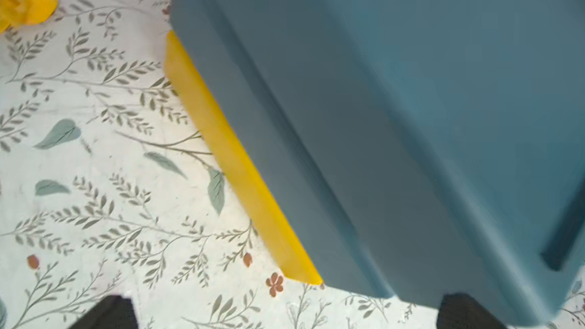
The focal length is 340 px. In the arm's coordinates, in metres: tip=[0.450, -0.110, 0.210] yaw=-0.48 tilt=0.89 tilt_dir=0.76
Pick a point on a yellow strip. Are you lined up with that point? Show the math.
Yellow strip: at (284, 245)
Where the gripper would land if it went straight down: (202, 277)
Gap right in the image ≈ 0.051 m
Gap up in the image ≈ 0.021 m
Image right, in the arm's axes = (cos(yaw), sin(yaw)) = (cos(-0.48), sin(-0.48)) = (0.887, -0.462)
Image up, in the arm's axes = (-sin(yaw), cos(yaw)) = (0.462, 0.887)
Move = gap right × image right + gap up × image up = 0.051 × (0.887, -0.462) + 0.021 × (0.462, 0.887) = (0.055, -0.005) m
Goal = tip + move = (0.450, -0.110) + (0.055, -0.005) = (0.505, -0.115) m
Distance to move = √(0.055² + (-0.005)²) = 0.055 m
Lined up (within 0.02 m)? 0.055 ≥ 0.02, so no
